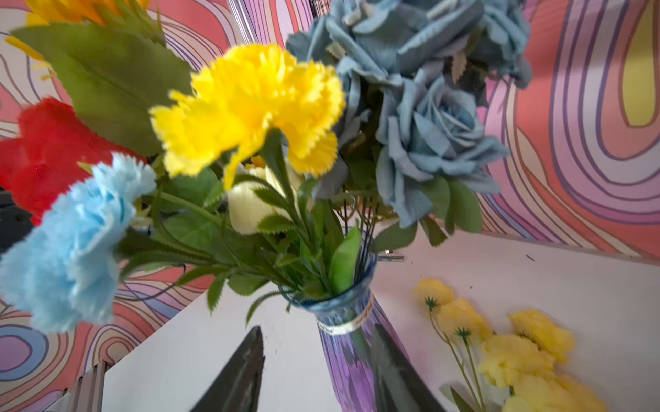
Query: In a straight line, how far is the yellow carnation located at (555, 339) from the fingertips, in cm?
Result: 33.6 cm
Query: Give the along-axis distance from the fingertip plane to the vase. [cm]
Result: 8.2 cm
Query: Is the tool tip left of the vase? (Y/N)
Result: Y
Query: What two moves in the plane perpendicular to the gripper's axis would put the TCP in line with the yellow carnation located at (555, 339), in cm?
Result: right by 27.2 cm and down by 16.1 cm
